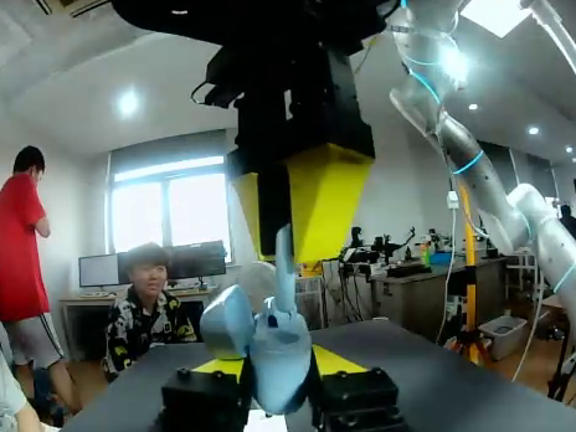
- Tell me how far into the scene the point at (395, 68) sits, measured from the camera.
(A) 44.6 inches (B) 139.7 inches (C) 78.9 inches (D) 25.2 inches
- C
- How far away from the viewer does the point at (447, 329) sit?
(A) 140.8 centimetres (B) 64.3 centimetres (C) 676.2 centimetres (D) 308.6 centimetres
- A
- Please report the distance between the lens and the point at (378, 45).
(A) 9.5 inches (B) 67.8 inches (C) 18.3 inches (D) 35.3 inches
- B
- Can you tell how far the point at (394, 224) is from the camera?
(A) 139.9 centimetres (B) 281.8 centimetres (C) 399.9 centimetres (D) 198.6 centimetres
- B
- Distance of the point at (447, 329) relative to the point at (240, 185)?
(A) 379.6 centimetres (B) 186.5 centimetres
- B
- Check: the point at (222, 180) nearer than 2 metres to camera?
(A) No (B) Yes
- A
